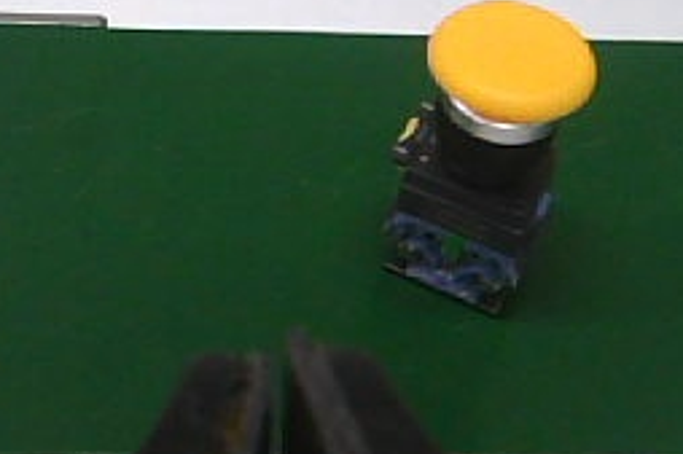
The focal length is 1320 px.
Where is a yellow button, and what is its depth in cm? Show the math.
Position in the image: (512, 60)
Edge pixels: (428, 61), (595, 61)
Size in pixels = 595 - 428 = 167 px
True size ≈ 3.8 cm
Depth = focal length × true size / size in pixels = 1320 × 3.8 / 167 = 30.0 cm
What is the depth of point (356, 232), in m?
0.355
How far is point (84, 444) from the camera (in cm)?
30.5
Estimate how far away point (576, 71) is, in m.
0.298
